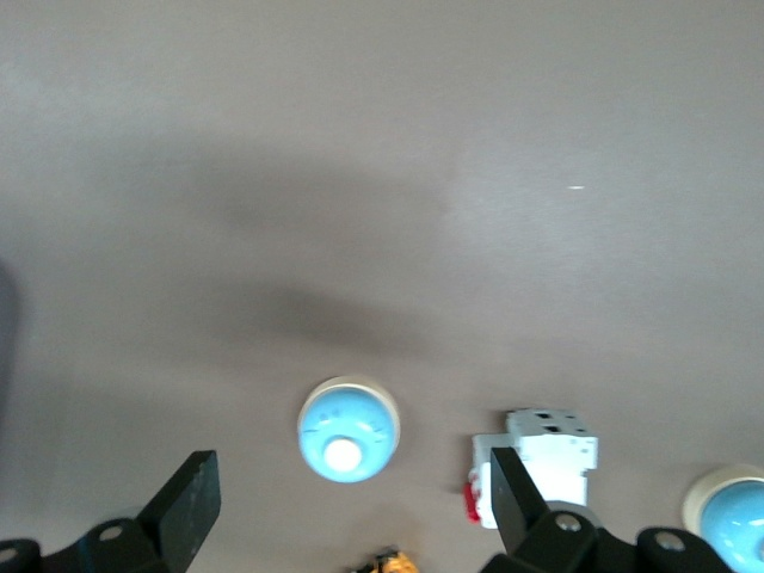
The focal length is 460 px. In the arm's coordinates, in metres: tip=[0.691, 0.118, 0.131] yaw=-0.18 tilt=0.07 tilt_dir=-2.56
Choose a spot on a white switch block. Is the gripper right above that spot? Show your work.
White switch block: pixel (538, 461)
Spot straight below the gripper: (377, 347)
Offset right in the image ≈ 0.096 m
Offset up in the image ≈ -0.059 m
Image right, in the arm's axes = (cos(yaw), sin(yaw)) = (cos(-0.18), sin(-0.18)) = (0.984, -0.179)
Image up, in the arm's axes = (-sin(yaw), cos(yaw)) = (0.179, 0.984)
Move = offset right × image right + offset up × image up = 0.096 × (0.984, -0.179) + (-0.059) × (0.179, 0.984) = (0.084, -0.075) m
New position = tip + move = (0.691, 0.118) + (0.084, -0.075) = (0.775, 0.043) m
Length of the move = √(0.084² + (-0.075)²) = 0.113 m
Lined up (within 0.02 m)? 0.113 ≥ 0.02, so no
